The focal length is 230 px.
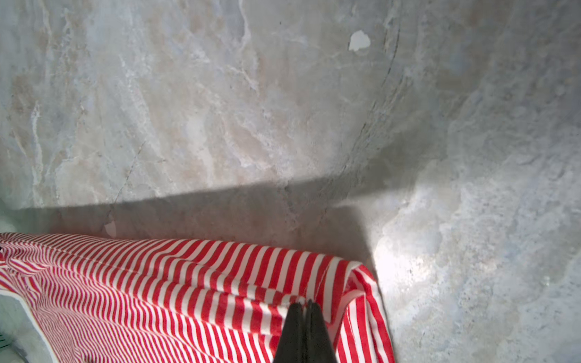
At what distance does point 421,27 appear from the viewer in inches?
3.39

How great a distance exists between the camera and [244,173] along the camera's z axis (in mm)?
138

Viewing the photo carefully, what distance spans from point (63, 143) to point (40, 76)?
47 millimetres

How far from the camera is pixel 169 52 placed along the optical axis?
0.132m

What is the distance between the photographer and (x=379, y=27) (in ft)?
0.300

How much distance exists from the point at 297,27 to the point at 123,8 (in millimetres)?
105

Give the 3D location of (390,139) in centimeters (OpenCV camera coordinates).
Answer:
(4.5, -1.7, 10.2)

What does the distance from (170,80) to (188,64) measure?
16mm

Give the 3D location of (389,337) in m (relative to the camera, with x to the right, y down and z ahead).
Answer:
(0.057, 0.084, 0.132)

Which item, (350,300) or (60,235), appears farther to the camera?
(60,235)

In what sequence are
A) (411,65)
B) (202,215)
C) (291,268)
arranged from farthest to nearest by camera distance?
(202,215), (291,268), (411,65)

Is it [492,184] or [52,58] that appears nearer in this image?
[492,184]

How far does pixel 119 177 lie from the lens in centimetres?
18.3

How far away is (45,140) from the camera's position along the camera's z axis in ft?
0.678

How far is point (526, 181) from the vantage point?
0.285 feet

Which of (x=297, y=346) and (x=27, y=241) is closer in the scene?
(x=297, y=346)

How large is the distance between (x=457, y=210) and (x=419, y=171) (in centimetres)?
2.3

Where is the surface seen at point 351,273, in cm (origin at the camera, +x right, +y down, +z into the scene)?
(3.1, 4.3, 11.6)

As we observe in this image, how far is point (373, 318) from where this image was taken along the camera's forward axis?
128 millimetres

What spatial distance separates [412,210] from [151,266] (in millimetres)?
167

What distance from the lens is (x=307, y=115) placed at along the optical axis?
0.371 feet

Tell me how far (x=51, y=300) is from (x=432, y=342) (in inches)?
16.52

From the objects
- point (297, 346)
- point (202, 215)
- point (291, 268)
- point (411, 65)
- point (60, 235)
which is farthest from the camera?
point (60, 235)
